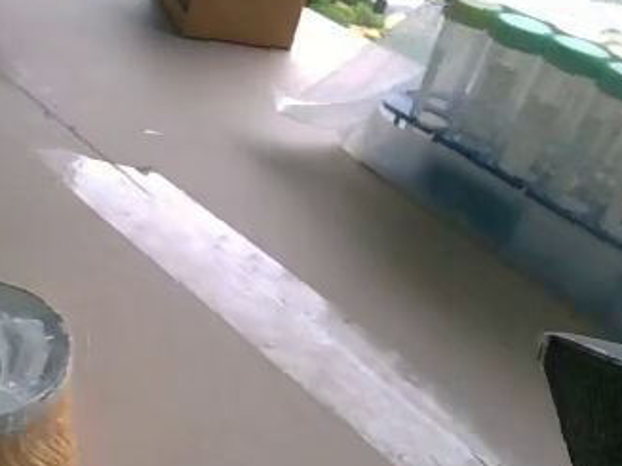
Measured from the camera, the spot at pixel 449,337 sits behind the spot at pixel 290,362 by 50 mm.
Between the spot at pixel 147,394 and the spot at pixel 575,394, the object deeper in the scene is the spot at pixel 147,394.
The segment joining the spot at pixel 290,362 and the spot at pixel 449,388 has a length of 71 mm.
